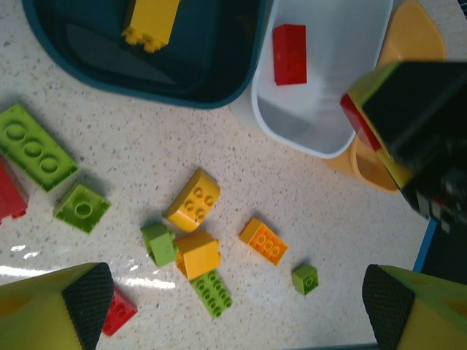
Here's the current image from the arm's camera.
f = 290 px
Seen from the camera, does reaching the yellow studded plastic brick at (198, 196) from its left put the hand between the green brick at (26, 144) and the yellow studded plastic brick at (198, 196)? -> Yes
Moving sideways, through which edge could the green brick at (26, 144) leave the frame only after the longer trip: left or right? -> Right
